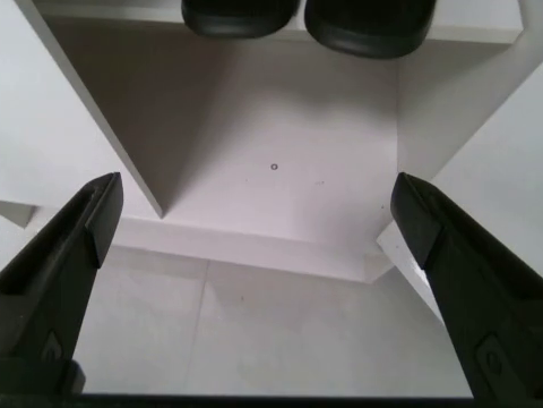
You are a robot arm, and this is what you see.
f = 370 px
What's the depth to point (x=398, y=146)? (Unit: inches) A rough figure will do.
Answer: I'd say 16 inches.
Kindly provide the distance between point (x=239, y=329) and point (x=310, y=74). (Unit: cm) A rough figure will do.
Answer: Roughly 32 centimeters.
